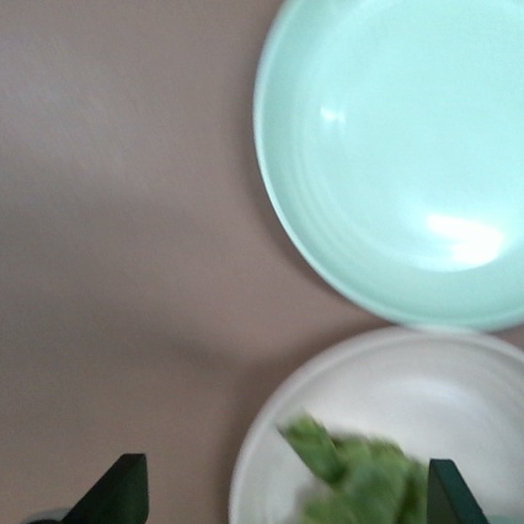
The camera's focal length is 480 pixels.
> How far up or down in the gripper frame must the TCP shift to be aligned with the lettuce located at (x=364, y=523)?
Down by 2.4 in.
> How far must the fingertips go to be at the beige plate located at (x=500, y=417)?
5.7 in.
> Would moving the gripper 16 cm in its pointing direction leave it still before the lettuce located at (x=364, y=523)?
No.
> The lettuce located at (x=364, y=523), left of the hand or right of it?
Right.
